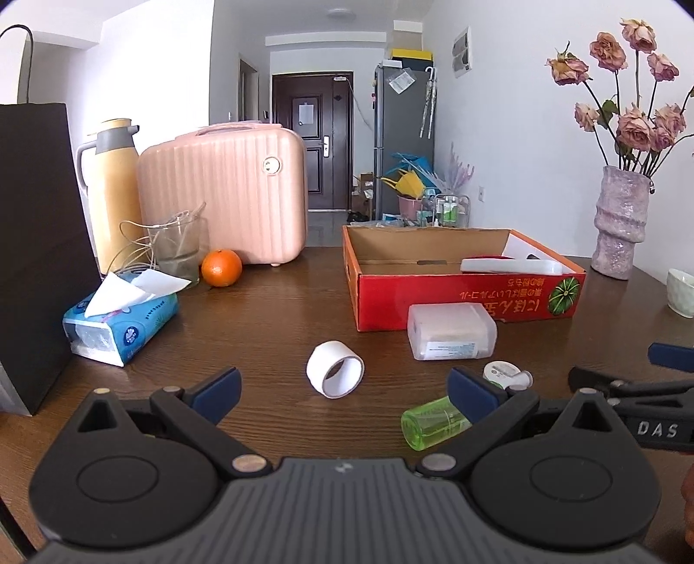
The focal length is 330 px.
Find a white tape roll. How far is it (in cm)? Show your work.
Position in the image: (331, 353)
Opposite edges: (317, 390), (350, 349)
Size in pixels = √((350 − 317)² + (390 − 349)²) = 53 px
Real size ≈ 4.3 cm
Depth = focal length × real size ÷ size in pixels = 330 × 4.3 ÷ 53 = 26.8 cm
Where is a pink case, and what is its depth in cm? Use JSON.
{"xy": [225, 165], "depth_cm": 46.2}
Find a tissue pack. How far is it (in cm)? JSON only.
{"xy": [112, 337], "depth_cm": 26.9}
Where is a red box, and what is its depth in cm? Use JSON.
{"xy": [396, 284], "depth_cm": 34.0}
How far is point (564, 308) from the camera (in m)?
0.378
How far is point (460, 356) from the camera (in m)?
0.306
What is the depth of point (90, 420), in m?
0.065
